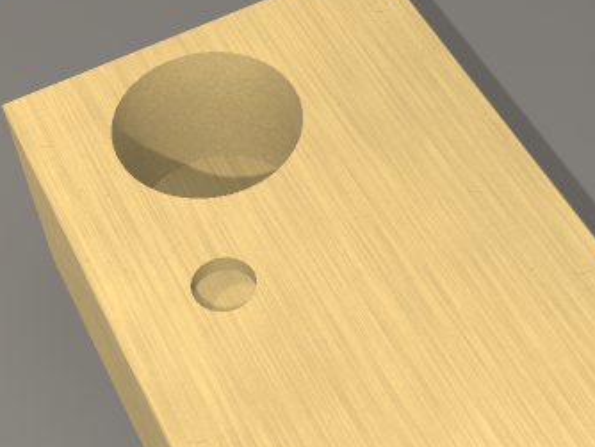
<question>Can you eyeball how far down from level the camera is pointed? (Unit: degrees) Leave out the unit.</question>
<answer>53</answer>
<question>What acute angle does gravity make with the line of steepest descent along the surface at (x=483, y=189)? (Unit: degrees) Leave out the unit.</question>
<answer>90</answer>
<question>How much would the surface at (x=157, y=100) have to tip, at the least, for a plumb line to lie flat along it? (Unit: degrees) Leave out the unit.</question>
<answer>0</answer>
